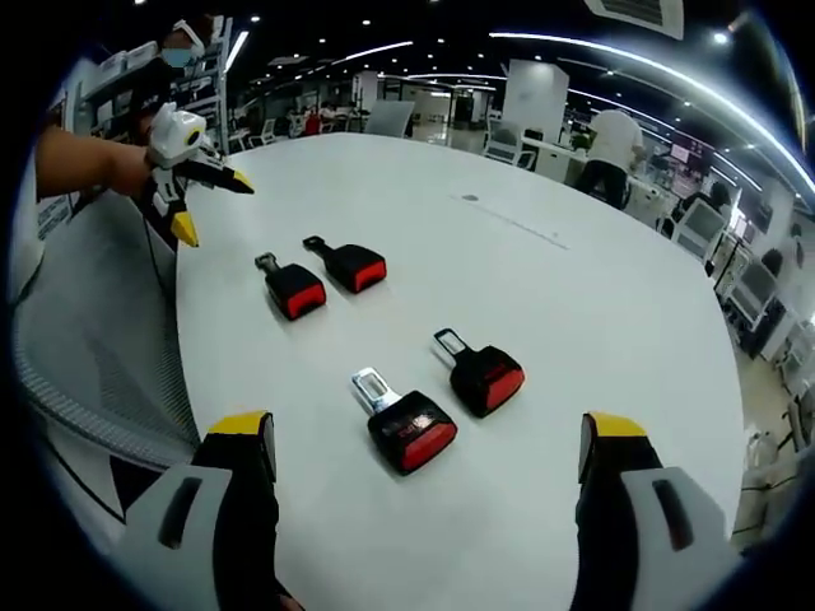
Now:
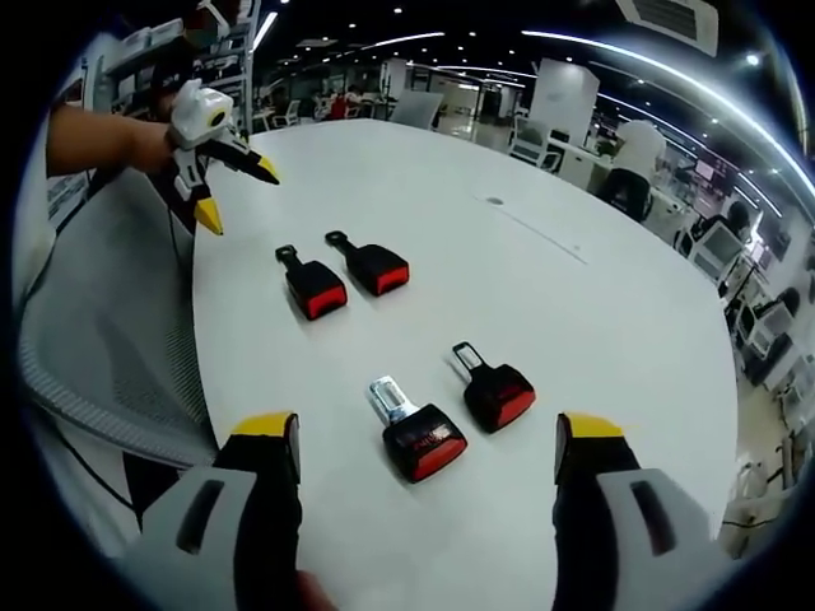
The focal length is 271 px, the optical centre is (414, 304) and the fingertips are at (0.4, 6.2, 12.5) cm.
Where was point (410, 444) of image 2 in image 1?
[396, 433]
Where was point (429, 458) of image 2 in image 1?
[417, 446]
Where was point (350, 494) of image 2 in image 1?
[339, 488]
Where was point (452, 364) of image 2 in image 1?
[435, 351]
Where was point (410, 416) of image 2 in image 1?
[394, 405]
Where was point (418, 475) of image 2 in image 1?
[408, 464]
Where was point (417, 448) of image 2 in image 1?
[403, 436]
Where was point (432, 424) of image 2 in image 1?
[417, 411]
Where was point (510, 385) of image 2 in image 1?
[496, 366]
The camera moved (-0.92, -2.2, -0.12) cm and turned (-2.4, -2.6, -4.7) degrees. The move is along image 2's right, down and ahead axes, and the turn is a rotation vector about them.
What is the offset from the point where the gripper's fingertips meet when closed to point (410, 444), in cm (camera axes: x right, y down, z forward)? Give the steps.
In image 1: (396, 433)
Lens distortion: too large to triangulate
Depth by eye ≈ 17.0 cm
Right of the camera ≈ -0.3 cm
Down from the camera ≈ 9.7 cm
Offset = (right, down, depth) − fingertips = (-0.3, 9.7, 17.0) − (0.4, 6.2, 12.5) = (-0.7, 3.5, 4.5) cm
Between the fingers? no
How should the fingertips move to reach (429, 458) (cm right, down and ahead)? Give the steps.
In image 1: (417, 446)
Lens distortion: too large to triangulate
Depth by eye ≈ 16.6 cm
Right of the camera ≈ 1.0 cm
Down from the camera ≈ 10.7 cm
Offset = (right, down, depth) − fingertips = (1.0, 10.7, 16.6) − (0.4, 6.2, 12.5) = (0.6, 4.5, 4.1) cm
Between the fingers? no
